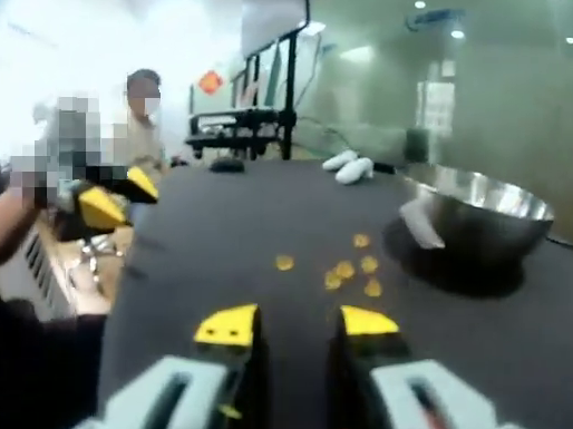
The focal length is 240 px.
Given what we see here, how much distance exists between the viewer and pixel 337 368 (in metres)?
0.117

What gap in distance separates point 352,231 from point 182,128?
3.741 meters

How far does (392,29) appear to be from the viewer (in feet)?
1.812

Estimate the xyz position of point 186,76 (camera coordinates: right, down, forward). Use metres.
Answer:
(-1.581, -2.099, 2.924)

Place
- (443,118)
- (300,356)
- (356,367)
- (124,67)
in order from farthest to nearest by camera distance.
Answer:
(124,67) → (443,118) → (300,356) → (356,367)

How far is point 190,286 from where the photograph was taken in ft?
0.598

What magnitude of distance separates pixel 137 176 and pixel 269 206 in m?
0.206

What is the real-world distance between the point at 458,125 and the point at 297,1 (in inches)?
22.87

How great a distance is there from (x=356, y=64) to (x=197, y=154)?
1.306 metres

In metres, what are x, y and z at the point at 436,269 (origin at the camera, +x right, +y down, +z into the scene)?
(0.155, 0.060, 0.204)

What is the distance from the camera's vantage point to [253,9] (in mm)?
713

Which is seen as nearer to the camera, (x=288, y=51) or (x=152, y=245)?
(x=152, y=245)

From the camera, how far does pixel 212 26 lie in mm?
2586

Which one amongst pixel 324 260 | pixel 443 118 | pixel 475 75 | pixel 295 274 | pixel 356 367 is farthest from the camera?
pixel 443 118

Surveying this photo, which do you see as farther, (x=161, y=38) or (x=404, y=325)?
(x=161, y=38)

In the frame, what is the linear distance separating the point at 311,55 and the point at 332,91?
31.8cm

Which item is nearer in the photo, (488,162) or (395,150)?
(488,162)

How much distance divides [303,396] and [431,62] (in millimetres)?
778

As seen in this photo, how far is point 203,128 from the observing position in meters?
1.732

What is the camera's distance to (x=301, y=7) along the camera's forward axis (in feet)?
1.514

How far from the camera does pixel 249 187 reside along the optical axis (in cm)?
45.1

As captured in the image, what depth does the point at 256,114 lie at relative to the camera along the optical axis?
0.721 meters

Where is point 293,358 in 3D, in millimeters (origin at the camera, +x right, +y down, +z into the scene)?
(3, 89, 125)
